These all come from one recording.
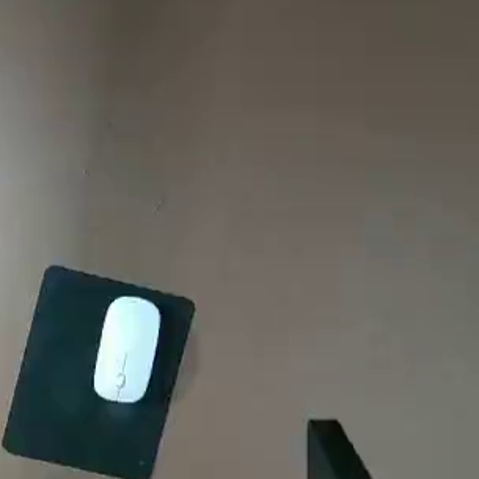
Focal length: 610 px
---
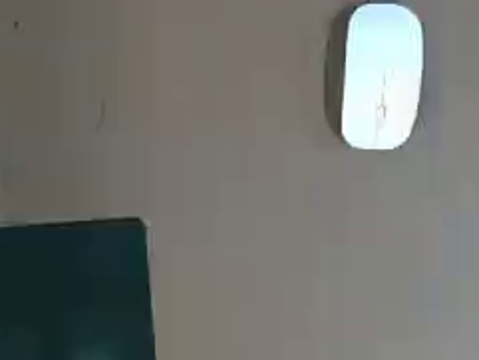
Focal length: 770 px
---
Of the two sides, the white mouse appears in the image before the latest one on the left.
